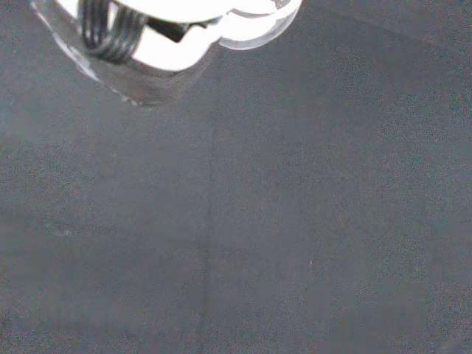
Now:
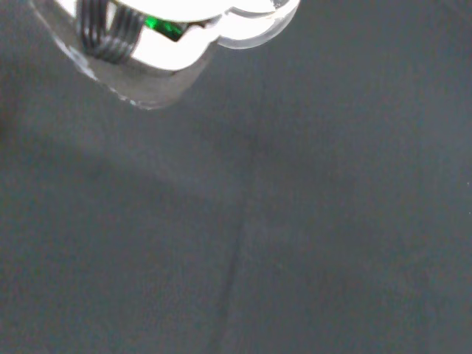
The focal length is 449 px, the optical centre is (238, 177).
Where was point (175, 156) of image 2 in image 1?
[101, 298]
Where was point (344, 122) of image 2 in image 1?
[318, 200]
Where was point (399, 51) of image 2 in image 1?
[372, 106]
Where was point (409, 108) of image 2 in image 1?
[400, 165]
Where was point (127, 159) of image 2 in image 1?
[36, 319]
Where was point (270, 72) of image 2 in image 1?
[215, 168]
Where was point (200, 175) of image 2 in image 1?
[137, 314]
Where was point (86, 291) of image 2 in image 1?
out of view
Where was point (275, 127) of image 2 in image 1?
[230, 228]
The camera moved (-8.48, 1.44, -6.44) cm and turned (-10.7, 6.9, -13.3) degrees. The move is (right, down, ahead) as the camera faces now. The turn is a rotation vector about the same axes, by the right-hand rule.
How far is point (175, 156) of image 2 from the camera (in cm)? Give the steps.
Same point in image 1: (101, 298)
Lens distortion: small
With the camera's turn undone = (101, 298) rotated by (10.7, -6.9, 13.3) degrees = (29, 174)
Shift in x = 29 - 175 = -146 px
Pixels from centre = 29 - 238 = -209 px
Depth = (focal length * move right - pixels from centre * move ahead) / shift = (449 * (-8.48) - (-209) * (-6.44)) / (-146) = (-3807.52 - 1345.96) / (-146) = -5153.48 / (-146) = 35.3 cm
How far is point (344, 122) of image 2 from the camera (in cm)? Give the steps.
Same point in image 1: (318, 200)
Lens distortion: small
With the camera's turn undone = (318, 200) rotated by (10.7, -6.9, 13.3) degrees = (266, 128)
Shift in x = 266 - 344 = -78 px
Pixels from centre = 266 - 238 = 28 px
Depth = (focal length * move right - pixels from centre * move ahead) / shift = (449 * (-8.48) - 28 * (-6.44)) / (-78) = (-3807.52 - (-180.32)) / (-78) = -3627.2 / (-78) = 46.5 cm
